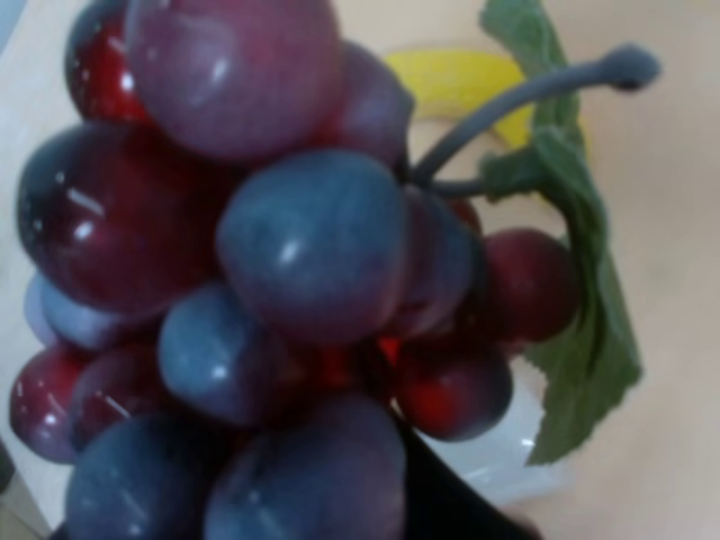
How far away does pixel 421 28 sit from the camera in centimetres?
36.4

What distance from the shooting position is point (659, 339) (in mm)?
280

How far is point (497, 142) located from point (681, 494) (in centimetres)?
16.9

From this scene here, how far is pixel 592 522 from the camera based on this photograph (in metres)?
0.288

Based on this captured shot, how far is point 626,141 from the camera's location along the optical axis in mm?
294

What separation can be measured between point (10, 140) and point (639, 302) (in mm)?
467

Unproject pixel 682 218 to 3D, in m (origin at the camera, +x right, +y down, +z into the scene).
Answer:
(0.127, -0.026, 0.279)

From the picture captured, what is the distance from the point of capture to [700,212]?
276 millimetres

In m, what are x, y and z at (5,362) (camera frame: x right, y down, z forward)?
(-0.274, 0.059, 0.528)

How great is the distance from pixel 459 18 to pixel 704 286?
0.177 metres

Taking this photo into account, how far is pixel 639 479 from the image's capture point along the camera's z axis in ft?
0.915

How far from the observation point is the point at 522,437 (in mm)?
270

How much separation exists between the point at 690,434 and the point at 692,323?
43 millimetres

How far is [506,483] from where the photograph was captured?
273mm

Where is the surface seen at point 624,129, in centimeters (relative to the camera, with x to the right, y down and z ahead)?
(10.9, -6.5, 29.5)

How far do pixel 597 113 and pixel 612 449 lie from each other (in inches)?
5.63

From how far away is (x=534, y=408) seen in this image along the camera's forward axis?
269mm

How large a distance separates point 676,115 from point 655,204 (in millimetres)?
37
